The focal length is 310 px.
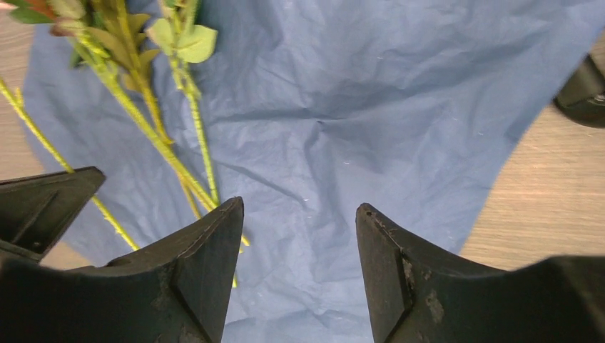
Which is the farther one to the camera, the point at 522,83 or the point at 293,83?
the point at 293,83

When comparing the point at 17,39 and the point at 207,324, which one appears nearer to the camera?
the point at 207,324

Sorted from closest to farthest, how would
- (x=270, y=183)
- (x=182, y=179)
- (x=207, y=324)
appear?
(x=207, y=324) < (x=270, y=183) < (x=182, y=179)

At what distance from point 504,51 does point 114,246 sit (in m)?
0.477

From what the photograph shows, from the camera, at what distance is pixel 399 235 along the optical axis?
0.322 feet

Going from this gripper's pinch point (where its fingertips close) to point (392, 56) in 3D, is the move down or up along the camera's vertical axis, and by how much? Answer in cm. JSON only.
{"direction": "up", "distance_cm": 9.4}

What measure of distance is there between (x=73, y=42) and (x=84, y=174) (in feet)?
0.565

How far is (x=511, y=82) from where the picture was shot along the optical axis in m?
0.200

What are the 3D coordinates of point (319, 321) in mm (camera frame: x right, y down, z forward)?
(16, 159, 329)

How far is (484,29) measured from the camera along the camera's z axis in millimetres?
182

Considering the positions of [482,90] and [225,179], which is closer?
[482,90]

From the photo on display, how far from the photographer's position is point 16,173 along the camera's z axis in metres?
0.486

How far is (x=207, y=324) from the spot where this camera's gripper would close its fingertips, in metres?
0.067

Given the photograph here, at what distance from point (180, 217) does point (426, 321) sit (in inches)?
13.88

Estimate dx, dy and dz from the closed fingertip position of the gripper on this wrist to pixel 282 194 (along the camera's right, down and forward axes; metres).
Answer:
(-0.019, 0.005, 0.159)

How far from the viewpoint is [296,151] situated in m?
0.290

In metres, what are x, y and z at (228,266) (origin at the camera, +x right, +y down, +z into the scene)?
(-0.030, 0.038, 0.124)

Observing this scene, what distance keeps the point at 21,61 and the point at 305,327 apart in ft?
1.666

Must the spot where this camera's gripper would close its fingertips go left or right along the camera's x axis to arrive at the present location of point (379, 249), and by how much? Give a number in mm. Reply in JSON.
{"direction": "right", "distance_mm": 28}

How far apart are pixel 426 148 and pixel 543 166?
3.21 inches

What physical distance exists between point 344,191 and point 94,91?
1.078 feet

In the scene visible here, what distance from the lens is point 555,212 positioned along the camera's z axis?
0.228 metres

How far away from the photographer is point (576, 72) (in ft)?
0.611

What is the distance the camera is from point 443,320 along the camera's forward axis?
0.060 metres

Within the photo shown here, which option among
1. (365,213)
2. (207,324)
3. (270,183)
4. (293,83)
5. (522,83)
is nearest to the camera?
(207,324)

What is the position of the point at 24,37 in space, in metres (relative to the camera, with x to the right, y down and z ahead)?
(-0.365, -0.176, 0.400)

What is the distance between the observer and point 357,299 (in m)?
0.305
